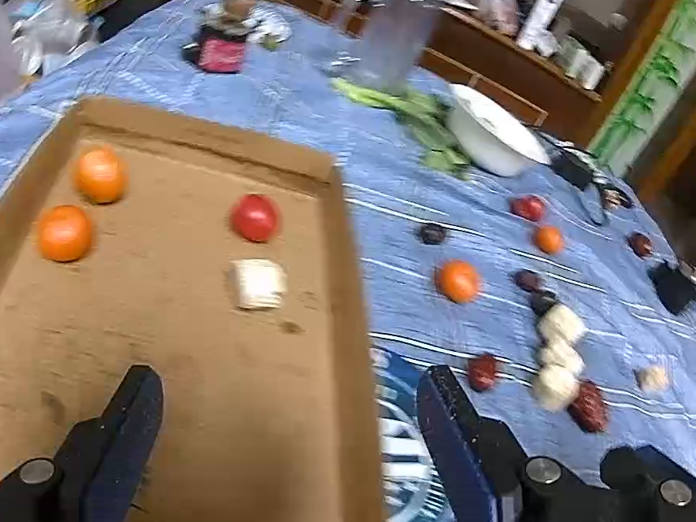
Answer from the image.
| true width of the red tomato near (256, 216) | 0.032 meters |
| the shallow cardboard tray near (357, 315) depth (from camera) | 0.272 meters |
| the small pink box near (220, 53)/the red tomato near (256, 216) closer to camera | the red tomato |
